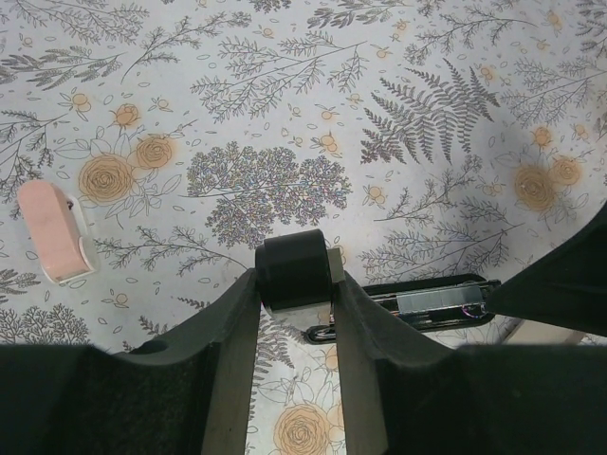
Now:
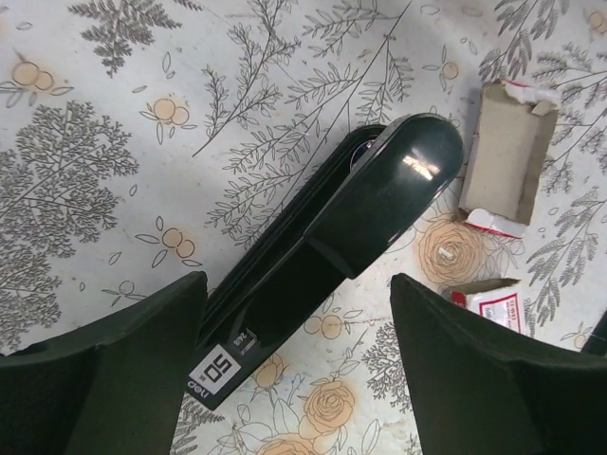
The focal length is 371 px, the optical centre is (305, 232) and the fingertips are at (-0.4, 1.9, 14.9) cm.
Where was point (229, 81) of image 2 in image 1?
[412, 200]
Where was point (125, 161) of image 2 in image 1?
[341, 201]
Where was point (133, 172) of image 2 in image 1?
[341, 208]
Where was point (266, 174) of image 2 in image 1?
[403, 254]
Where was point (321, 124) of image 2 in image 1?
[445, 249]
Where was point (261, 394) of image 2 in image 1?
[322, 370]
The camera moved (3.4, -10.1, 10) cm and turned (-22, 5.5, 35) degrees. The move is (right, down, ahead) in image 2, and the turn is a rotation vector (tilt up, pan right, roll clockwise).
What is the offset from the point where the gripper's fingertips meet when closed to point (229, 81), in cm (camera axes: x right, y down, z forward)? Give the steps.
In image 1: (412, 200)
Lens distortion: small
With the camera's turn undone = (412, 200) rotated by (22, -5.5, -35) degrees = (300, 0)
Parallax in y = 0 - 81 = -81 px
Pixels from centre = 0 - 232 = -232 px
Depth = (focal length · move down - pixels from centre · move ahead) / parallax = (371 · (-10.1) - (-232) · 10) / (-81) = (-3747.1 - (-2320)) / (-81) = -1427.1 / (-81) = 17.6 cm
Right of the camera = (x - centre x) · depth / focal length = (229 - 305) · 17.6 / 371 = -3.6 cm
Down from the camera = (y - centre y) · depth / focal length = (81 - 232) · 17.6 / 371 = -7.2 cm
Offset = (right, down, depth) - fingertips = (-3.6, -7.2, 17.6) - (-0.4, 1.9, 14.9) = (-3.2, -9.1, 2.7) cm
Would the fingertips close on that exact spot? no
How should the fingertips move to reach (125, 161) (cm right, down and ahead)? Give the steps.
In image 1: (341, 201)
Lens distortion: small
With the camera's turn undone = (341, 201) rotated by (22, -5.5, -35) degrees = (236, 48)
Parallax in y = 48 - 161 = -113 px
Pixels from centre = 48 - 232 = -184 px
Depth = (focal length · move down - pixels from centre · move ahead) / parallax = (371 · (-10.1) - (-184) · 10) / (-113) = (-3747.1 - (-1840)) / (-113) = -1907.1 / (-113) = 16.9 cm
Right of the camera = (x - centre x) · depth / focal length = (125 - 305) · 16.9 / 371 = -8.2 cm
Down from the camera = (y - centre y) · depth / focal length = (161 - 232) · 16.9 / 371 = -3.2 cm
Offset = (right, down, depth) - fingertips = (-8.2, -3.2, 16.9) - (-0.4, 1.9, 14.9) = (-7.8, -5.1, 2.0) cm
Would the fingertips close on that exact spot? no
